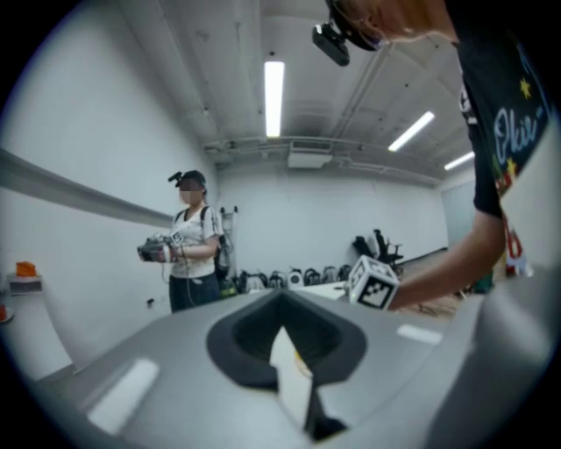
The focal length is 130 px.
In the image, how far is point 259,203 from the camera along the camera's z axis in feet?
10.17

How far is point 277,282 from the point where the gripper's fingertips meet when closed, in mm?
2347

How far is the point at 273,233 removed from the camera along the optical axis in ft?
9.86

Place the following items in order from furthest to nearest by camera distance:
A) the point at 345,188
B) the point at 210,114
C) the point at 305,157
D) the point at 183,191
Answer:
the point at 345,188, the point at 305,157, the point at 210,114, the point at 183,191

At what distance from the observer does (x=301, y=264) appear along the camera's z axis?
2923mm

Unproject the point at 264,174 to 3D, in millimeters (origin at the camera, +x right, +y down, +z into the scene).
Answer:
(-446, -1241, 3211)

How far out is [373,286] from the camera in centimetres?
18.2

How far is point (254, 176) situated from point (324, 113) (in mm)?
2142

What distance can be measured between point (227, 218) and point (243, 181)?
99.8 centimetres

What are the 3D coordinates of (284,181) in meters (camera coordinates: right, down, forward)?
(0.063, -1.077, 3.224)

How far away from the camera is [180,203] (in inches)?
66.86

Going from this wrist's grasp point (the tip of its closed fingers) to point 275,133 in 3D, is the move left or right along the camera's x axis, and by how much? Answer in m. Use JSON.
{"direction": "left", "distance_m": 0.113}

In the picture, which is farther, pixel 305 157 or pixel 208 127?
pixel 305 157

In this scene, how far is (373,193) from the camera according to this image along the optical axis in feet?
11.05

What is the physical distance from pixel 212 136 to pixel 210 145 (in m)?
0.22

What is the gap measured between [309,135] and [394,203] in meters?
3.25

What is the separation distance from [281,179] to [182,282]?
301.0 cm

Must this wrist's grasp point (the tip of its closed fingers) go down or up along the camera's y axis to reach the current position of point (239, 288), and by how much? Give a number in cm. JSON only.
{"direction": "down", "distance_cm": 114.9}

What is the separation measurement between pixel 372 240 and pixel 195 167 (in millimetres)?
4407

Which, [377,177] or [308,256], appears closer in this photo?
[308,256]

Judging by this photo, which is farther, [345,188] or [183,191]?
[345,188]

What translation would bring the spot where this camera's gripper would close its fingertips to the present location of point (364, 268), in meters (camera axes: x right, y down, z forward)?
(0.137, 0.026, 0.094)

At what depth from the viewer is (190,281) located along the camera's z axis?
0.70 metres

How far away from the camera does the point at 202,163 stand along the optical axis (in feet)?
7.53

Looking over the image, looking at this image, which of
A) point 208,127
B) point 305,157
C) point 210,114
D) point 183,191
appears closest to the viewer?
point 183,191

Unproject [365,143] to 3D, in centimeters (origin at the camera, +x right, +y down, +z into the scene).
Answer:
(183.7, -176.5, 234.3)

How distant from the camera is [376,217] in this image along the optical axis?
10.676 feet
